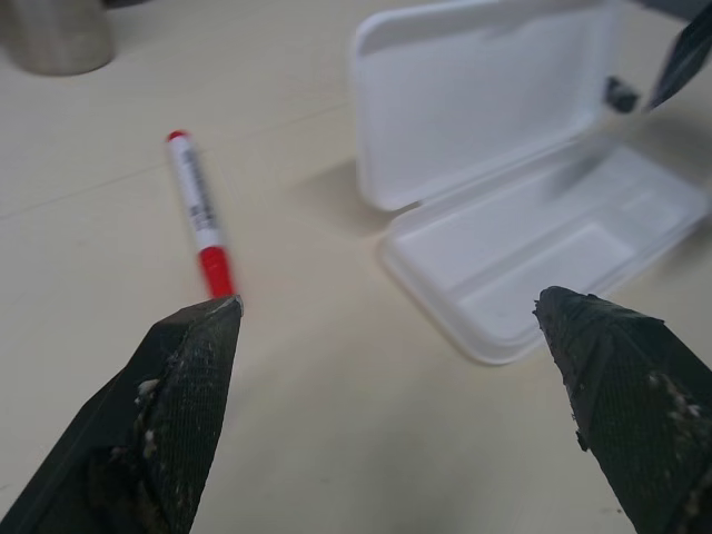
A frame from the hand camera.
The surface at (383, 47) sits 19 cm from the camera.
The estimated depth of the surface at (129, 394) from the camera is 6 cm.
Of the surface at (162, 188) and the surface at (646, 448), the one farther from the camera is the surface at (162, 188).
